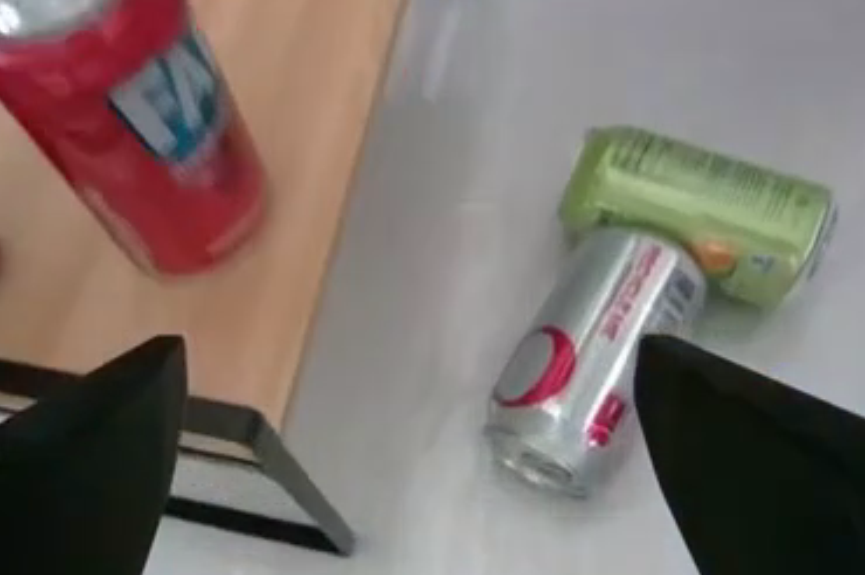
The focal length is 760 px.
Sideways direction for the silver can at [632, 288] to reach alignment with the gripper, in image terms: left.
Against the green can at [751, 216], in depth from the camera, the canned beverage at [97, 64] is closer.
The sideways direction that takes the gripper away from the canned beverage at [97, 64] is right.
